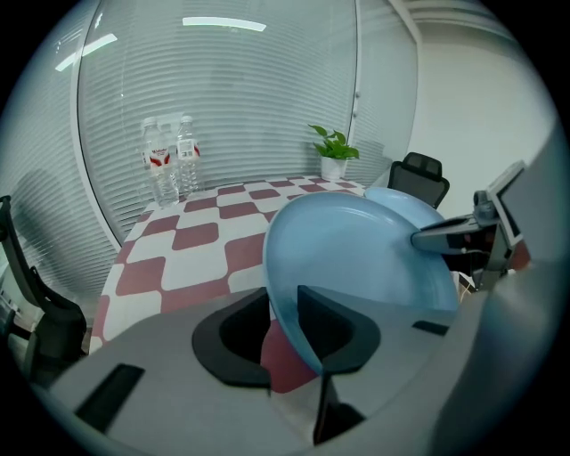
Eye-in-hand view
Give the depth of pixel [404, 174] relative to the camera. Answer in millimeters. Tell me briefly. I'd say 848 millimetres.
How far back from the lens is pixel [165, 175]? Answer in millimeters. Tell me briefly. Roughly 250 millimetres.
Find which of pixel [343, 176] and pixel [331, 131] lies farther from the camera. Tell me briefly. Pixel [343, 176], it's more distant.
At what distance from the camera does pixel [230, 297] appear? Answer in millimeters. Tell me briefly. I'd estimate 77 millimetres.
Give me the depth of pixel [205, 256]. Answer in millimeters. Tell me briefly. Pixel [205, 256] sits about 176 millimetres away.
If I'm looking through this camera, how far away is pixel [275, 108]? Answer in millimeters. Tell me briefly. That's 382 millimetres.
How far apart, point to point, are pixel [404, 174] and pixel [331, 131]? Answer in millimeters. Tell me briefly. Straight line: 835 millimetres.
